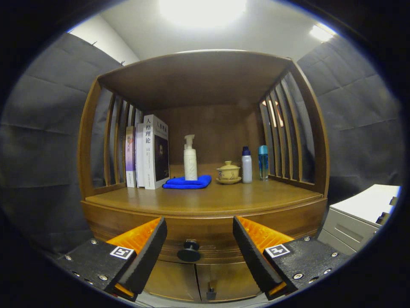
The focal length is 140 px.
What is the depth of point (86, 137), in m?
0.257
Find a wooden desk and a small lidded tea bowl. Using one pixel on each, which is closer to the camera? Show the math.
Wooden desk: at (216, 197), depth ≈ 29.8 cm
Small lidded tea bowl: at (228, 173), depth ≈ 44.4 cm
Compare the depths: 29.8 < 44.4
Closer: wooden desk
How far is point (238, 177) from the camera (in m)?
0.469
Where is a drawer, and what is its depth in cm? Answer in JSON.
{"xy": [202, 233], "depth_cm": 20.1}
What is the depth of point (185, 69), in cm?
28.8
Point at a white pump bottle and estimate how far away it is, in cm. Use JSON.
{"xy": [190, 159], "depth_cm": 46.6}
